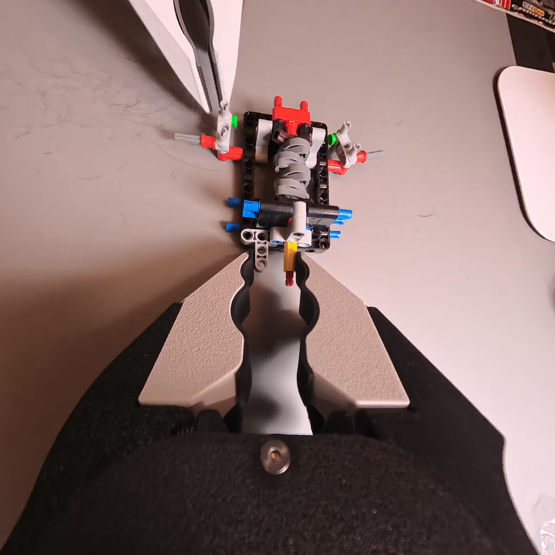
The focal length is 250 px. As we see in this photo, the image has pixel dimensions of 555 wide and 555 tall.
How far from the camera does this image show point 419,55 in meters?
0.22

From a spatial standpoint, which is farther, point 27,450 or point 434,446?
point 27,450

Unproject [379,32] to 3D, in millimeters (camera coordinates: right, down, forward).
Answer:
(85, -204, 213)

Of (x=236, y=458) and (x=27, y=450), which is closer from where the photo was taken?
(x=236, y=458)

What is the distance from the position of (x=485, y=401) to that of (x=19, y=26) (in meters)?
0.38

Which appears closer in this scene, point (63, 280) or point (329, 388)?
point (329, 388)

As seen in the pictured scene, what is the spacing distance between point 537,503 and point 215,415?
24.5 centimetres

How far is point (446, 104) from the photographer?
0.705 feet

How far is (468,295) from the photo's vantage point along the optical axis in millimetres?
186

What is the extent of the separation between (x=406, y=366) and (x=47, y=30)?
0.856ft

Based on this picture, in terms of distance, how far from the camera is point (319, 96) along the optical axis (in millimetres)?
189

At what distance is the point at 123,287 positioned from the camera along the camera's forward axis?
13.9cm

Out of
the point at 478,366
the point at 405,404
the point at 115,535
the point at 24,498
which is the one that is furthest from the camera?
the point at 478,366

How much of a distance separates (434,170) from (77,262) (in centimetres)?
25.0

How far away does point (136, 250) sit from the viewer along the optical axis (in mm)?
143

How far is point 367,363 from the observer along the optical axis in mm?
73

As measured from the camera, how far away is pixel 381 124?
197 mm

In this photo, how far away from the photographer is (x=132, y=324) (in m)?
0.14

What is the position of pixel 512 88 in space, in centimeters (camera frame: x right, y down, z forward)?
(21.1, -17.0, 23.0)

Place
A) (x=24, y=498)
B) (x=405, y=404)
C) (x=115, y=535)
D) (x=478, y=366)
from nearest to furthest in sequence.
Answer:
(x=115, y=535) → (x=405, y=404) → (x=24, y=498) → (x=478, y=366)

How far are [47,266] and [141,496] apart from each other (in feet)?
0.45

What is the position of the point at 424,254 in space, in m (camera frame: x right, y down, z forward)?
(0.106, -0.017, 0.184)

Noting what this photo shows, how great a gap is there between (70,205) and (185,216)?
0.198ft
